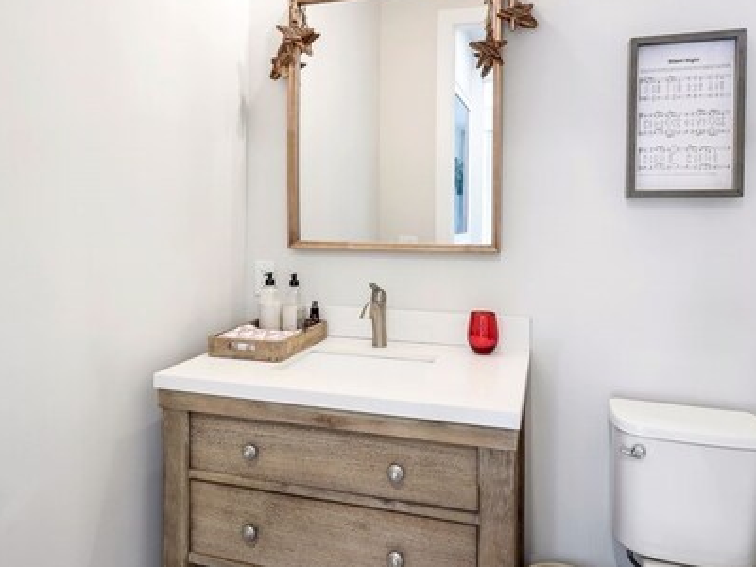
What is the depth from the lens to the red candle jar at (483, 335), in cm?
155.3
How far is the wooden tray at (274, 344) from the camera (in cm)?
147.6
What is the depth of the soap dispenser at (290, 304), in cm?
171.8
